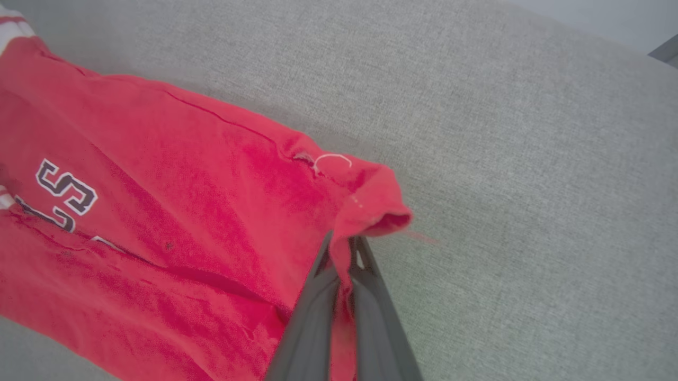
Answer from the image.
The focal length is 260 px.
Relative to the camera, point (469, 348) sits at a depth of 6.6 inches.
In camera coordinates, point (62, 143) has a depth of 7.3 inches.
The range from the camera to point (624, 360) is 6.3 inches.
